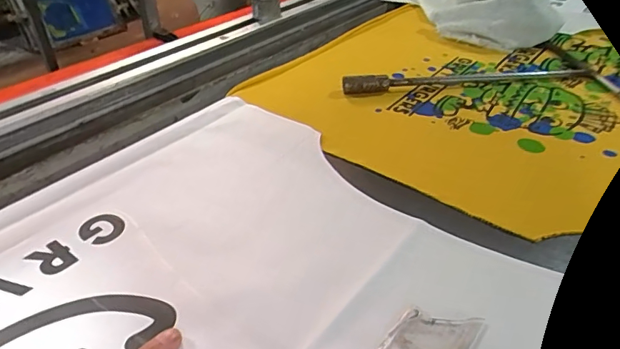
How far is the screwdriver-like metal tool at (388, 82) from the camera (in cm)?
52.8
